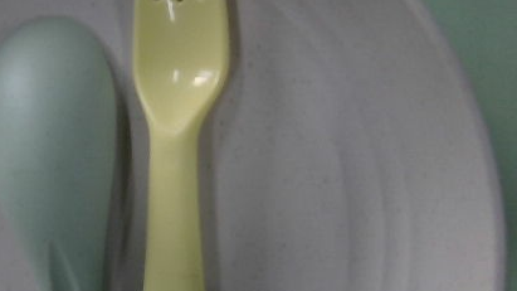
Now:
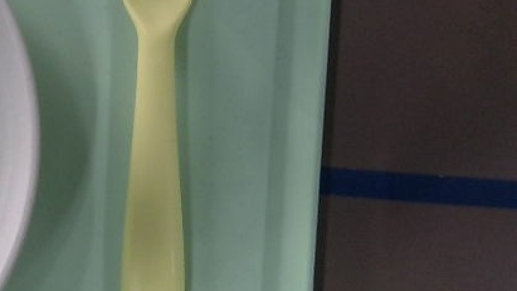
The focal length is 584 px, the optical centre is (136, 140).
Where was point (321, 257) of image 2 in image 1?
out of view
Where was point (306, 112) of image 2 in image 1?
out of view
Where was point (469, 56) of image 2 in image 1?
out of view
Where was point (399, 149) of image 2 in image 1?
out of view
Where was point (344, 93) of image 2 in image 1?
out of view
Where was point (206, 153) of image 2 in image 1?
out of view
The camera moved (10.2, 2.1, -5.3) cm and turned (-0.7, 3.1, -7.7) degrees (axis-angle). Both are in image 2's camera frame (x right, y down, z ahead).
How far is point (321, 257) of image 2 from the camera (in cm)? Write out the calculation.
Same point in image 1: out of view, so can't triangulate
Depth by eye ≈ 20.7 cm
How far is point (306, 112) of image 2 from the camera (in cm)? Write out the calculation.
Same point in image 1: out of view, so can't triangulate
Depth by eye ≈ 20.4 cm
